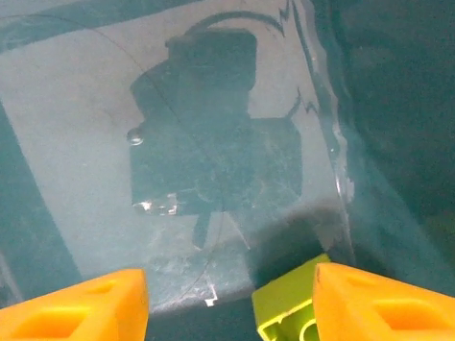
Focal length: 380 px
To point my fingers straight at the dark teal tray at 397,56, up or down in my image?
=> Up.
What is the depth gap between the gripper fingertips and the dark teal tray at 397,56, along the approach direction only?
=> 0.023 metres.
What horizontal-and-vertical displacement aligns the gripper with the lime brick at 287,320?
=> 0.020 metres to the right / 0.035 metres down.
Report the distance the lime brick at 287,320 lies ahead of the fingertips along the gripper's heading.
=> 0.018 metres.
Where does the dark teal tray at 397,56 sit laterally compared with the fingertips?
=> 0.041 metres to the right.
